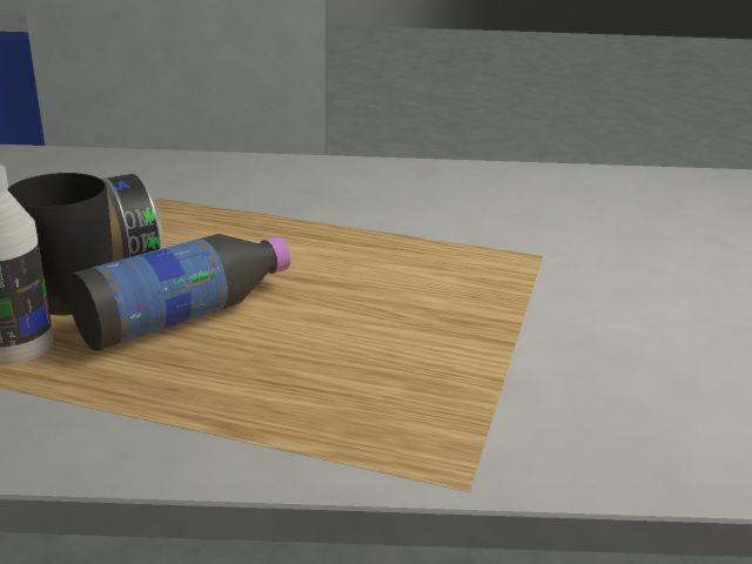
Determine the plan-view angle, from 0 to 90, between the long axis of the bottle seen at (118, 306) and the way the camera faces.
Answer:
roughly 49 degrees
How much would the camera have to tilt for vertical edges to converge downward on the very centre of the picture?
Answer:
roughly 63 degrees
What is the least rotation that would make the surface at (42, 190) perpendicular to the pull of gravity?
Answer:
roughly 90 degrees
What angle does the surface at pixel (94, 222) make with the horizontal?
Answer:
roughly 89 degrees
